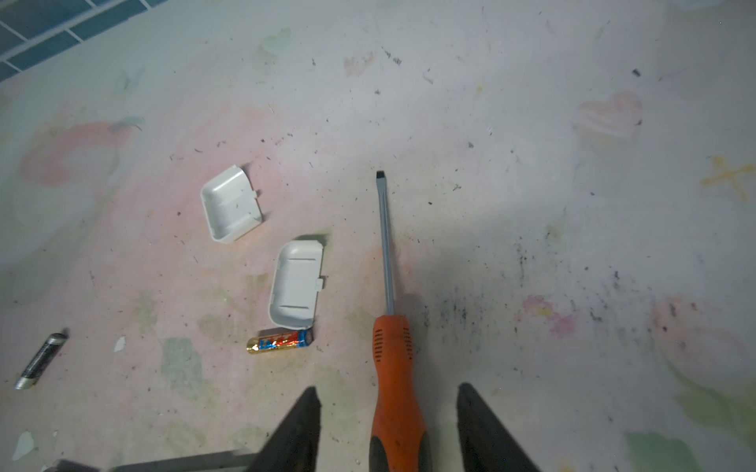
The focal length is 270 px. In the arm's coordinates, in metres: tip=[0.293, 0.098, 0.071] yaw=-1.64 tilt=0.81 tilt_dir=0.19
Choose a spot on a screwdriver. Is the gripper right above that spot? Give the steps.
Screwdriver: pixel (394, 351)
Spot straight below the gripper: (405, 380)
Gap right in the image ≈ -0.006 m
Gap up in the image ≈ 0.014 m
Image right, in the arm's axes = (cos(yaw), sin(yaw)) = (cos(-1.64), sin(-1.64)) = (-0.069, -0.998)
Image up, in the arm's axes = (-sin(yaw), cos(yaw)) = (0.998, -0.069)
Move = gap right × image right + gap up × image up = -0.006 × (-0.069, -0.998) + 0.014 × (0.998, -0.069) = (0.014, 0.005) m
New position = tip + move = (0.293, 0.098) + (0.014, 0.005) = (0.307, 0.103) m
Length of the move = √(0.014² + 0.005²) = 0.015 m
Lined up (within 0.02 m)? 0.015 < 0.02, so yes
